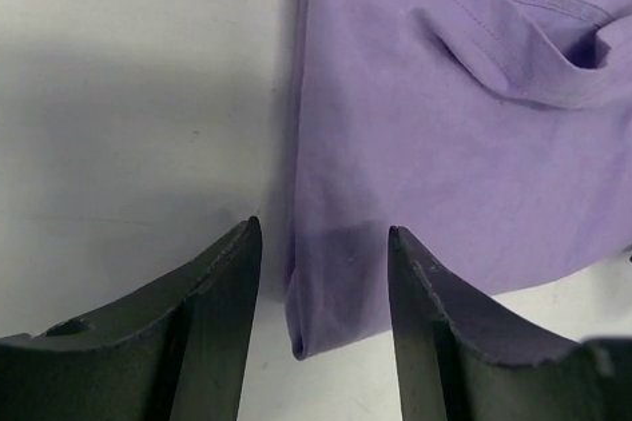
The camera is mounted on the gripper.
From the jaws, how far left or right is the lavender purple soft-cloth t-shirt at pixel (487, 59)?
Right 0.059 m
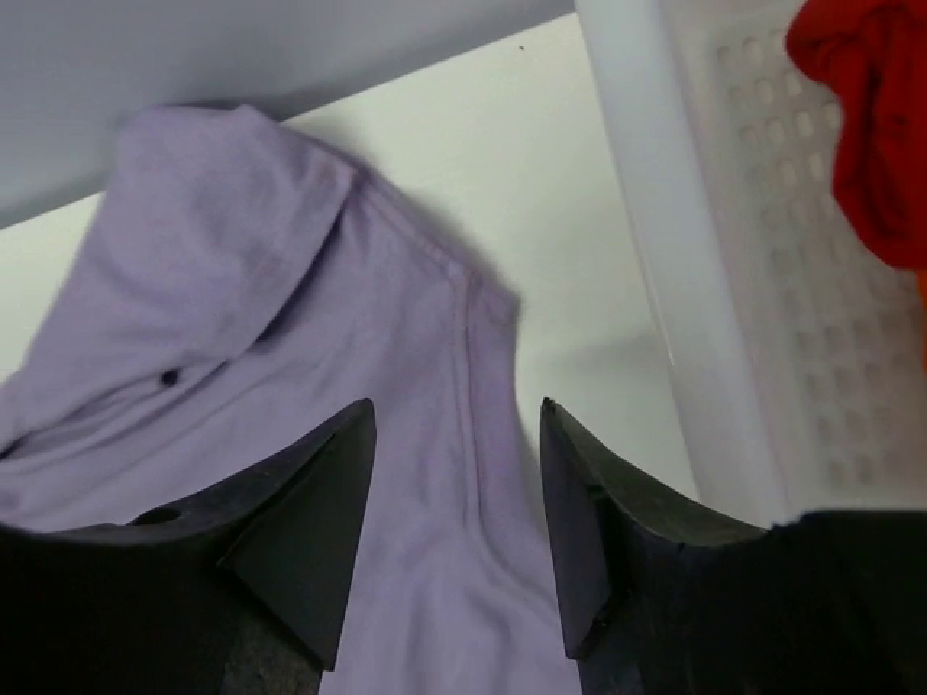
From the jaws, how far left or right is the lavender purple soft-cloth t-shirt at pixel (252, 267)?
Left 0.091 m
